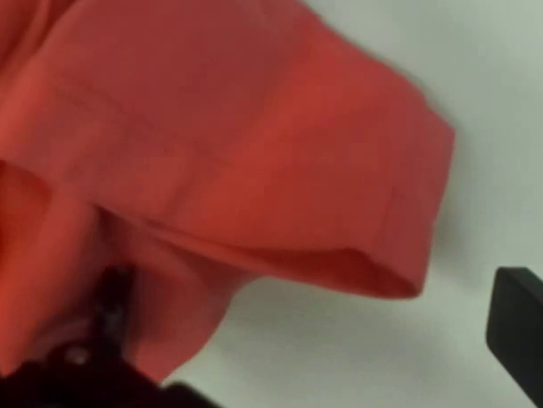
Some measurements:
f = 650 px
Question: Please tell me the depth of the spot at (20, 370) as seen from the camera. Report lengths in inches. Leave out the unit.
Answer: 4.5

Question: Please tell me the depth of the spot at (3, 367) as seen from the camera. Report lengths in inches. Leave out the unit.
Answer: 5.6

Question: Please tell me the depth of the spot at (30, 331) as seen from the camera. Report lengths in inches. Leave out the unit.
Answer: 5.6

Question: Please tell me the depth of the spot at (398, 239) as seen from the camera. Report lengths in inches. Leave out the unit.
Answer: 5.7

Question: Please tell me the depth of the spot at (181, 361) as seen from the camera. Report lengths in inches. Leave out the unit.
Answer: 6.4

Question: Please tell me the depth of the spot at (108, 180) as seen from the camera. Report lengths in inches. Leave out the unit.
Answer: 5.0

